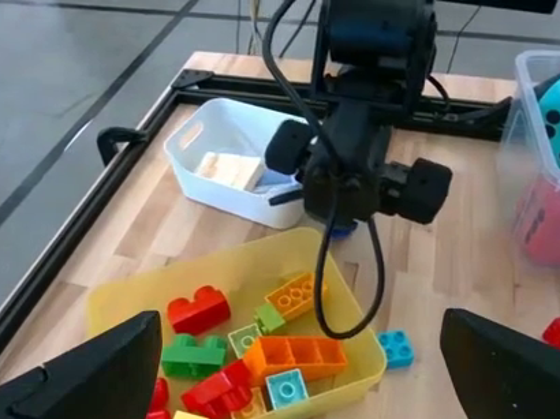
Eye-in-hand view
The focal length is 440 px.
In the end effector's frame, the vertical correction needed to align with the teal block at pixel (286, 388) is 0.200 m down.
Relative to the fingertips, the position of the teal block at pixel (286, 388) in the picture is lower.
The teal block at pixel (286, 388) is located 0.311 m from the end effector's fingertips.
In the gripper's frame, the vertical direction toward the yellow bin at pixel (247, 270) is down.
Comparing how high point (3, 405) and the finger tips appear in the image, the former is lower.
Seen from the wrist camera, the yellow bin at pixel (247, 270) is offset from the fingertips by 0.031 m to the left.
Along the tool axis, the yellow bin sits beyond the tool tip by 0.377 m.
